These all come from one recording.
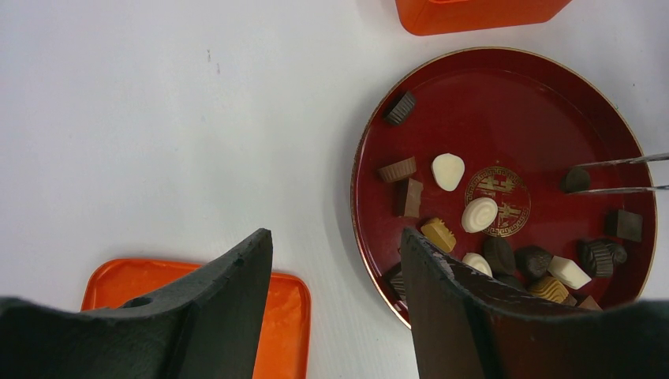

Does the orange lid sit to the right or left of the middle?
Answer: left
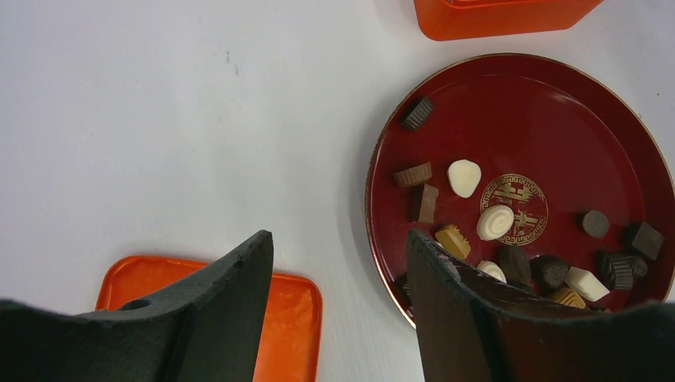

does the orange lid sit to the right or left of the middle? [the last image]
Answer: left
